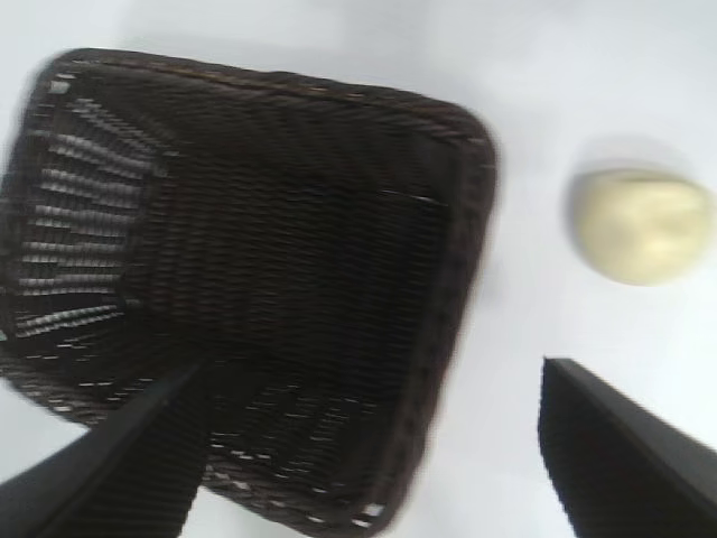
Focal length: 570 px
- what is distance of point (254, 17) to the camera
- The camera is 16.2 inches from point (254, 17).
- I want to know how far point (56, 425) is from the camera.
- Maybe 16.0 inches.
- Give the depth of point (288, 513) relative to the camera.
- The camera is 9.8 inches from point (288, 513).
- What depth does the camera see point (272, 344) at?
- Maybe 14.1 inches.
- Range to point (171, 519)?
- Point (171, 519) sits about 4.0 inches away.
- Compute the depth of point (588, 518) in camera coordinates.
- Looks like 3.9 inches.
